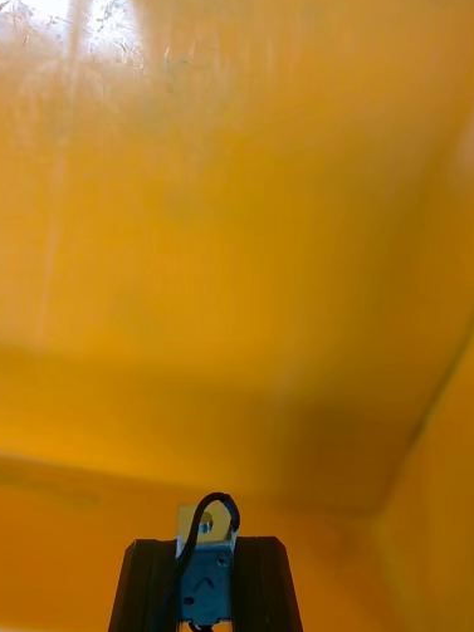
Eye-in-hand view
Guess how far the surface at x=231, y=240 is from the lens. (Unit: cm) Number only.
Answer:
16.3
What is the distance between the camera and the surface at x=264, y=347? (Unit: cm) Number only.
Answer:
18.1
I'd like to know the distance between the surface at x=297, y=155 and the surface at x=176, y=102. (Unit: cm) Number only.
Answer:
4.0
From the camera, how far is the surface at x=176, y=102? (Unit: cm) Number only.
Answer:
14.5
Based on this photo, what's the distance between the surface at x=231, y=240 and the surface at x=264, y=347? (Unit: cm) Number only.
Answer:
4.2
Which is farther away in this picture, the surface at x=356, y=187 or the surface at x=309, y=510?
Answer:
surface at x=309, y=510
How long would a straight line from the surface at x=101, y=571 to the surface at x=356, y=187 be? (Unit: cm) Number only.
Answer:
15.5
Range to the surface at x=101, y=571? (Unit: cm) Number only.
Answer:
16.7
